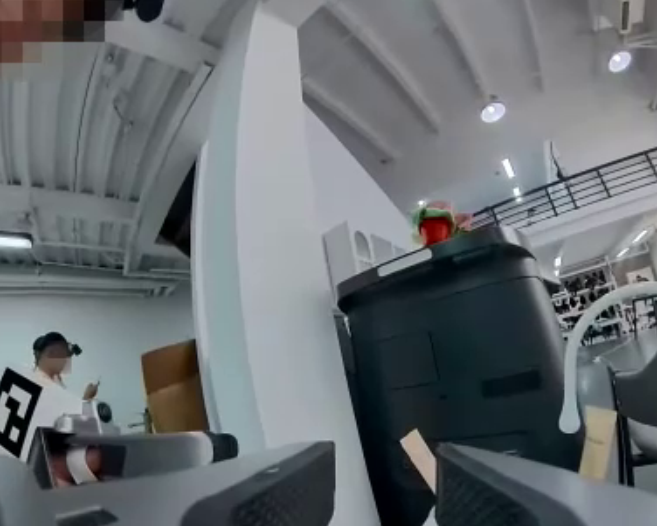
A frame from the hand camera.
How far is the spot at x=463, y=193 to the spot at x=626, y=404?
A: 4.36 meters
B: 1.98 meters
C: 6.47 meters
D: 2.94 meters
C

How far is the spot at x=173, y=353 away from the spot at x=470, y=318?
A: 5.90 meters
B: 0.73 meters
C: 1.47 meters
D: 2.94 meters
C

How far away from the viewer does the spot at x=470, y=318 sit?
A: 0.89 meters
B: 0.49 meters
C: 1.63 meters
D: 0.27 meters
B

Of the spot at x=290, y=278 and the spot at x=399, y=152, which one is farther from the camera?
A: the spot at x=290, y=278
B: the spot at x=399, y=152
B

How far does the camera sit from the spot at x=420, y=76?
A: 2.14 meters
B: 0.99 meters
C: 4.63 meters
D: 10.02 meters
C

